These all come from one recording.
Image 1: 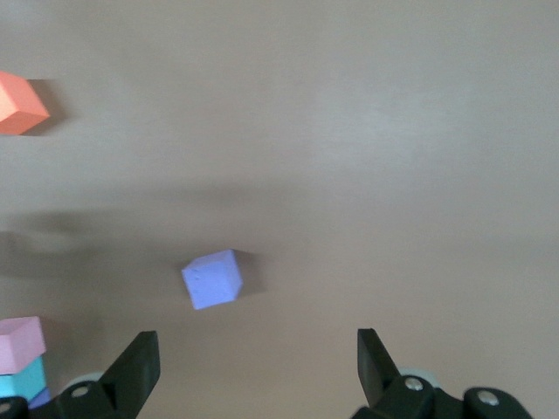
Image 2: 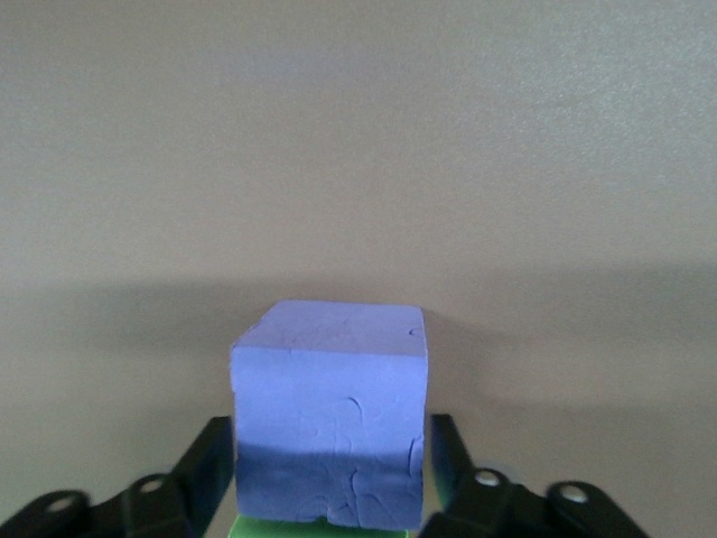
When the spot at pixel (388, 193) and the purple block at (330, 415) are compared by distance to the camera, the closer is the purple block at (330, 415).
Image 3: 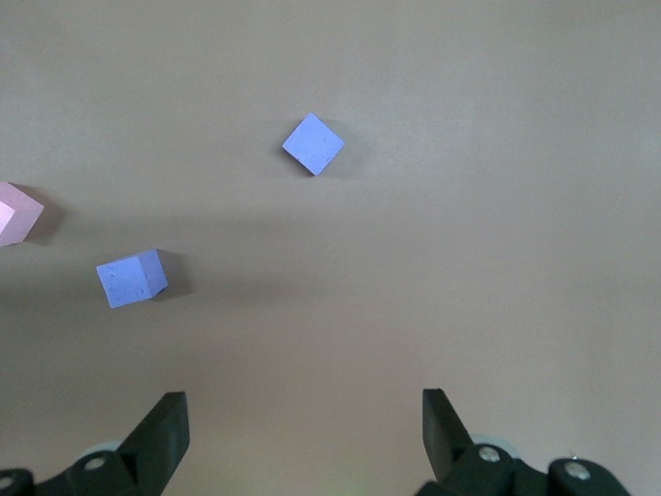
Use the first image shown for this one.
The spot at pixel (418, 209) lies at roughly 50.4 cm from the camera.
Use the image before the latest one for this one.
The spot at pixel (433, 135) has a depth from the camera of 16.1 cm.
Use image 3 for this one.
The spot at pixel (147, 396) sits 63.8 cm from the camera.
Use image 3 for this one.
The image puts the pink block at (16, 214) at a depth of 51.9 cm.
